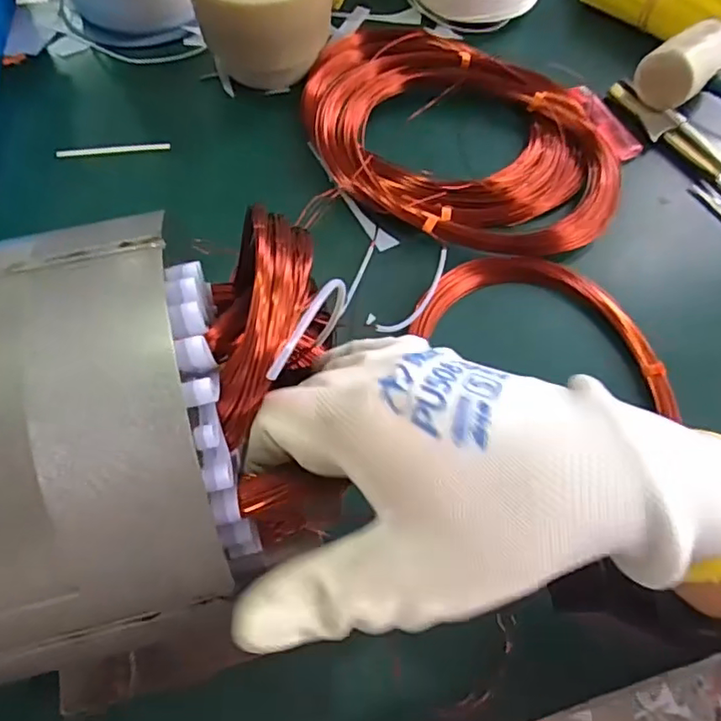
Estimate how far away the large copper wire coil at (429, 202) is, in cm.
44.8
